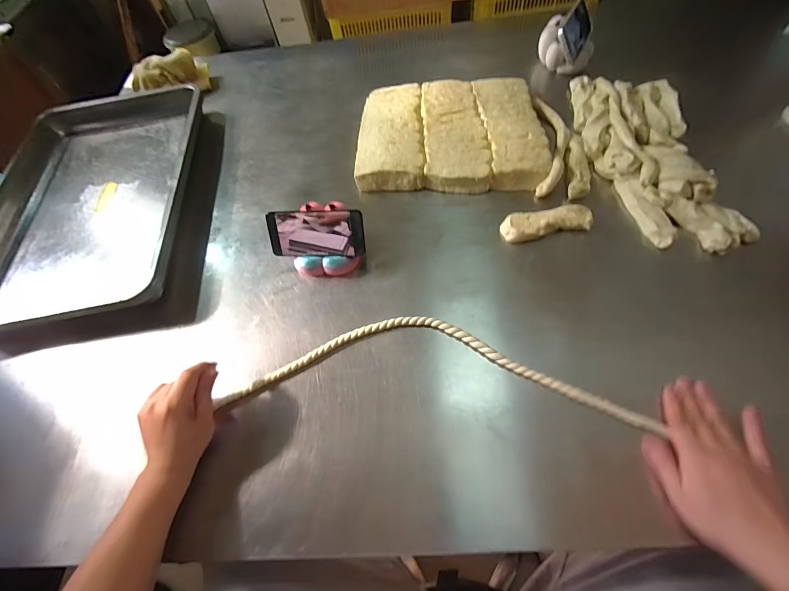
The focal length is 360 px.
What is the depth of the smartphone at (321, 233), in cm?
57.9
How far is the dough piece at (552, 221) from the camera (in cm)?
59.2
